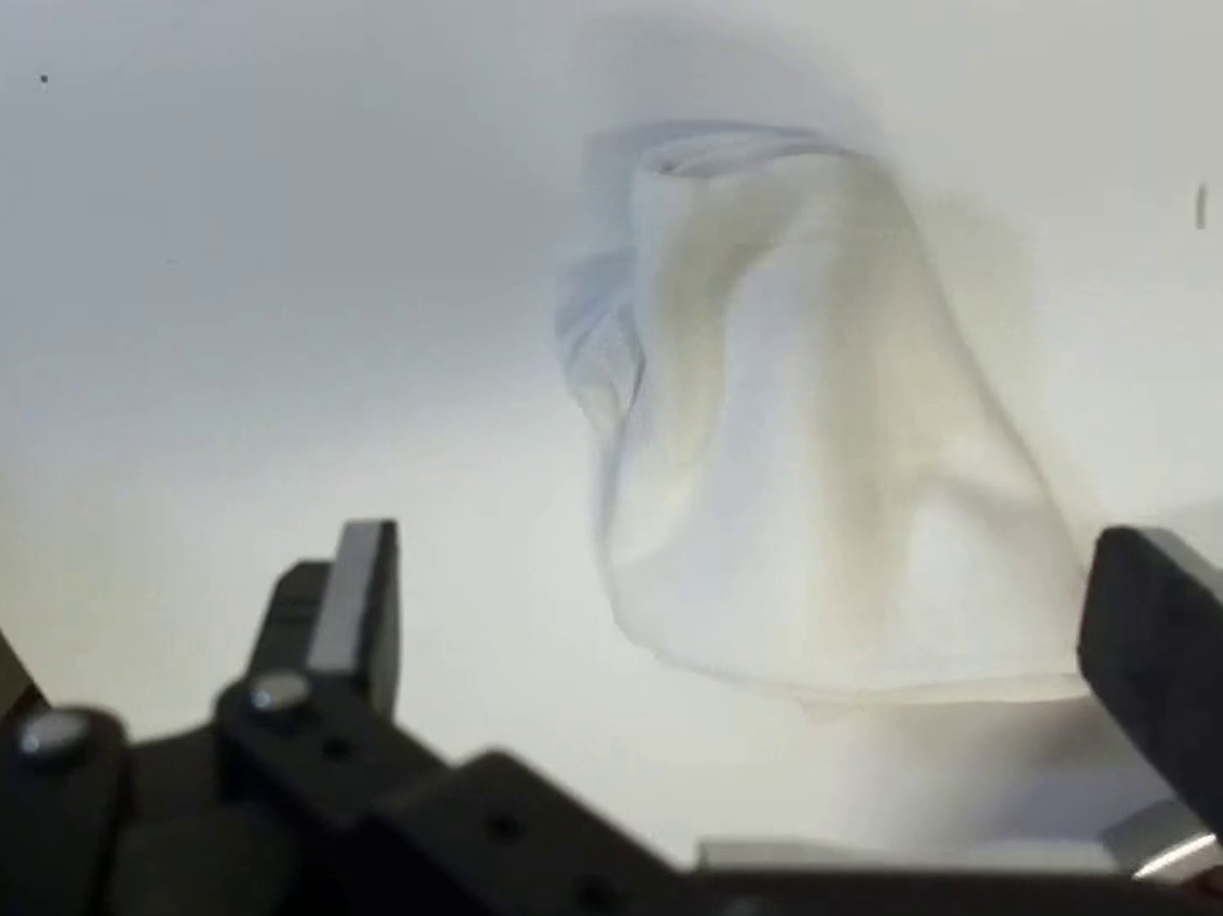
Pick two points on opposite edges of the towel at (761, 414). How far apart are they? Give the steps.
Physical size ≈ 12.5 cm
Opposite edges: (588, 418), (1002, 410)
Size in the image = √((1002 - 588)² + (418 - 410)²) = 414 px
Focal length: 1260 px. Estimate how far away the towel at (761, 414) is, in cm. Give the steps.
Depth = focal length · physical size / size in the image = 1260 · 12.5 / 414 = 38.0 cm
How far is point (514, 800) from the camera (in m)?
0.093
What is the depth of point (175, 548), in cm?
39.7
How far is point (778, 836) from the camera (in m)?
0.425
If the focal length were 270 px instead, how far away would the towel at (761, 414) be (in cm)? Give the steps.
Depth = focal length · physical size / size in the image = 270 · 12.5 / 414 = 8.2 cm
